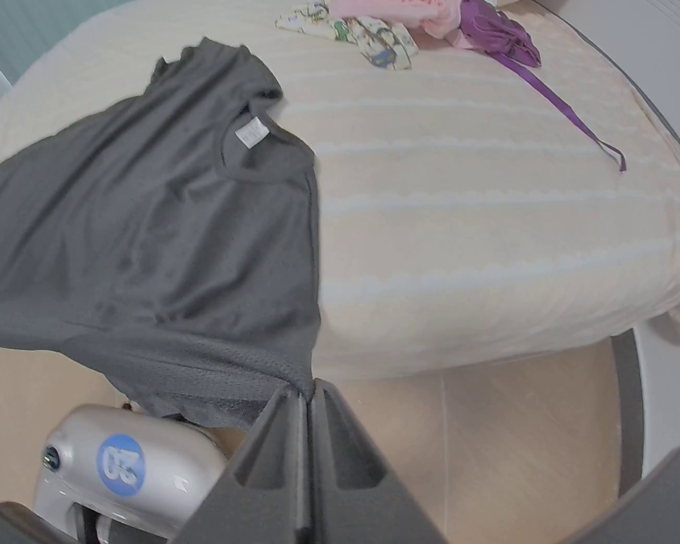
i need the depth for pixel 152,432 It's roughly 32.0 centimeters from the lens.
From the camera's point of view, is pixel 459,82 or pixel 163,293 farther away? Pixel 459,82 is the farther one.
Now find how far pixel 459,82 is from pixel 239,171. About 34.1 centimeters.
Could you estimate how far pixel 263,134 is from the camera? It's 25.6 centimeters away.
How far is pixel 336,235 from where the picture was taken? Around 22.9 centimeters.
